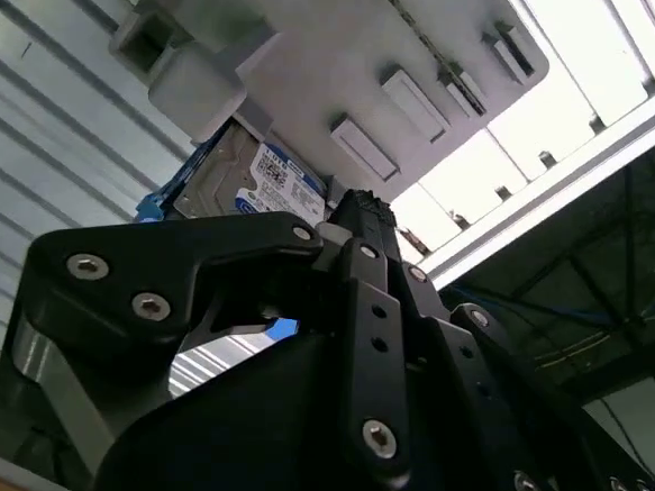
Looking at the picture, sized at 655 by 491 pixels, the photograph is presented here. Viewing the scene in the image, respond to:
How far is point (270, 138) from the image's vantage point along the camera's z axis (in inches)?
12.18

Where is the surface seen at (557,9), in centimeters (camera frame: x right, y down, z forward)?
(14.7, -15.1, 28.0)

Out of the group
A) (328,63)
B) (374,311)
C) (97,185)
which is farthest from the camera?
(97,185)

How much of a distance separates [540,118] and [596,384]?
150.8cm

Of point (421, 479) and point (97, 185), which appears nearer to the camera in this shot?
point (421, 479)

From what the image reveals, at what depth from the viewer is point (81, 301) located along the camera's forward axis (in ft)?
0.215

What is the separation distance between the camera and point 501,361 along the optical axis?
10.4cm

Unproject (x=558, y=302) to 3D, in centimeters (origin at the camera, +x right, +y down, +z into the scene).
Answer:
(73.4, 18.2, 139.4)

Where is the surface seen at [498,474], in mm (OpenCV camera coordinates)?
(26, 34, 66)

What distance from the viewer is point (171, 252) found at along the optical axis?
0.084 m

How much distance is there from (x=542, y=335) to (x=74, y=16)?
152.6 centimetres

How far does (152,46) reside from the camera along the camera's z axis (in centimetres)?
27.7

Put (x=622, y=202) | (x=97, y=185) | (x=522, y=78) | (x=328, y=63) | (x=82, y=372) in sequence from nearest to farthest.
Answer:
(x=82, y=372) < (x=522, y=78) < (x=328, y=63) < (x=97, y=185) < (x=622, y=202)

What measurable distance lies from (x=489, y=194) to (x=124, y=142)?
0.285 metres

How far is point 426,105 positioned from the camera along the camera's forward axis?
298 millimetres

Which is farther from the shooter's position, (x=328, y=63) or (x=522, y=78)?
(x=328, y=63)

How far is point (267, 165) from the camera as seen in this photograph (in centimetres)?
28.0

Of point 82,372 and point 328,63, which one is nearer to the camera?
point 82,372

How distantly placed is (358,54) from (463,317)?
228mm

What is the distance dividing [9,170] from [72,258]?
358mm

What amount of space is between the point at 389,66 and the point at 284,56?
6.9 cm

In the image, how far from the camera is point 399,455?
0.204ft

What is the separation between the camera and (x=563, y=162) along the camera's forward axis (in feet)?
1.096
